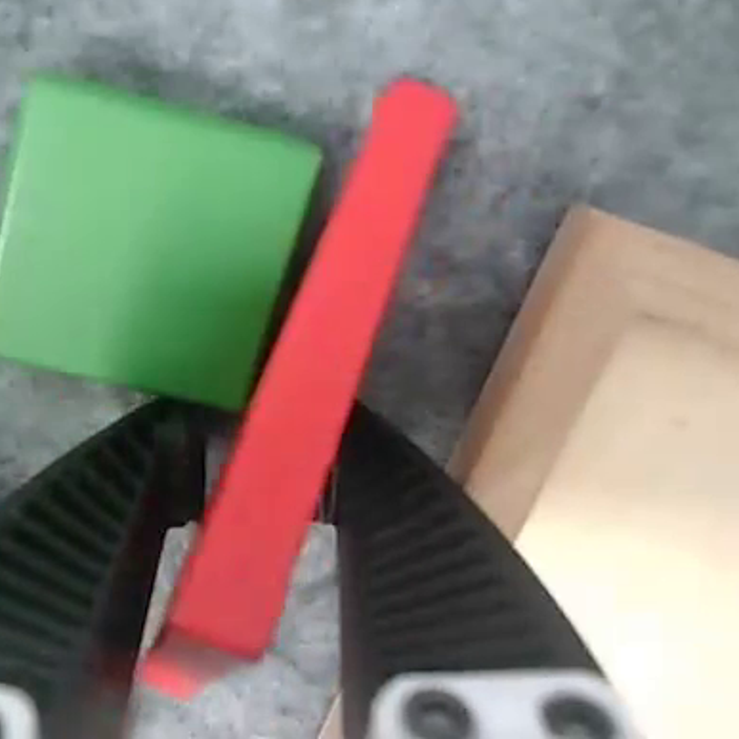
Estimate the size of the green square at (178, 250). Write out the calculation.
Physical size ≈ 3.3 cm
Opposite edges: (3, 210), (283, 274)
Size in pixels = sqrt((283 - 3)^2 + (274 - 210)^2) = 287 px
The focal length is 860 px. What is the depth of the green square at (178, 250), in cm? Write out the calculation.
Depth = focal length * physical size / size in pixels = 860 * 3.3 / 287 = 9.9 cm
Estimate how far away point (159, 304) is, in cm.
10.1
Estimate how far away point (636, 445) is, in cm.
11.1
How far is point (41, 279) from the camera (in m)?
0.10
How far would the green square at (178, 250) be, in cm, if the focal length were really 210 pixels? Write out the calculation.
Depth = focal length * physical size / size in pixels = 210 * 3.3 / 287 = 2.4 cm
